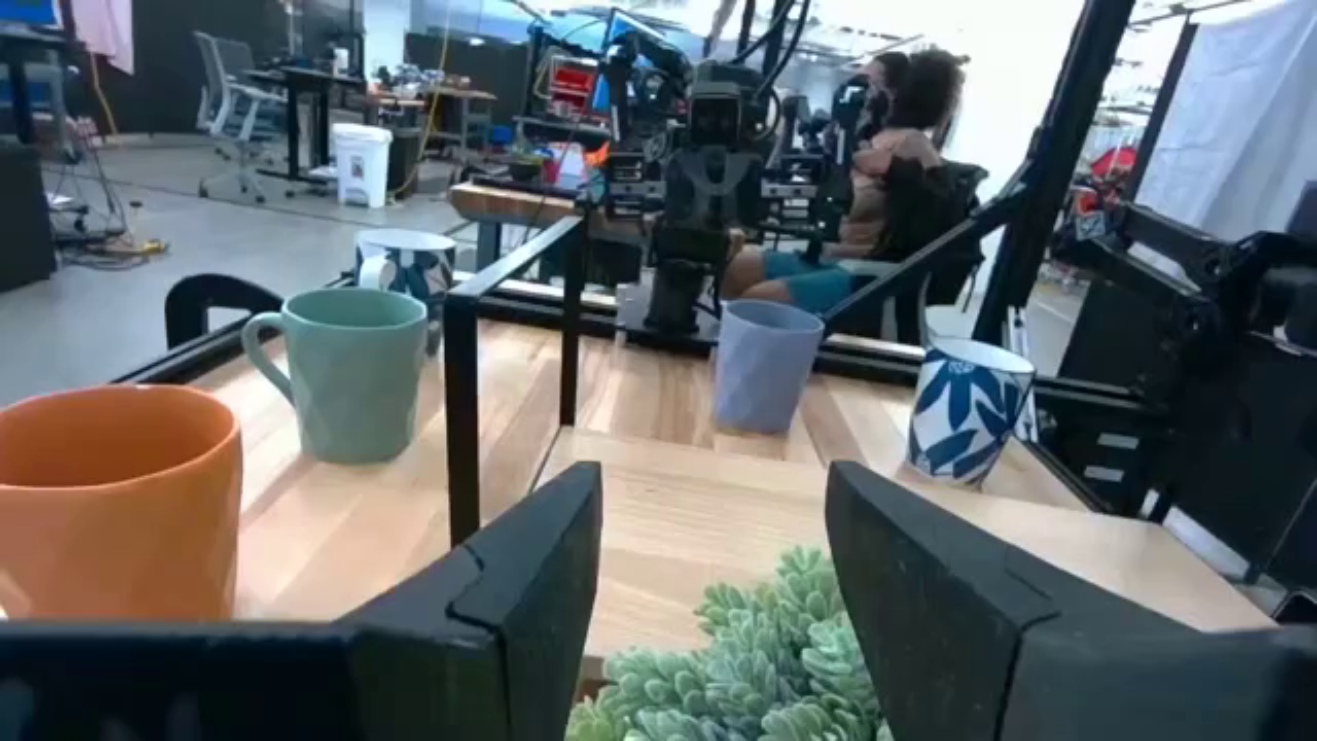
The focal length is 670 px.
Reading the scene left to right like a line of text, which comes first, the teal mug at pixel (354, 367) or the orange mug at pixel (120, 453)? the orange mug
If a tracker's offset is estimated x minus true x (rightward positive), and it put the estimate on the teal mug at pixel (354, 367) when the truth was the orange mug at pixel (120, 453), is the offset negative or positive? positive
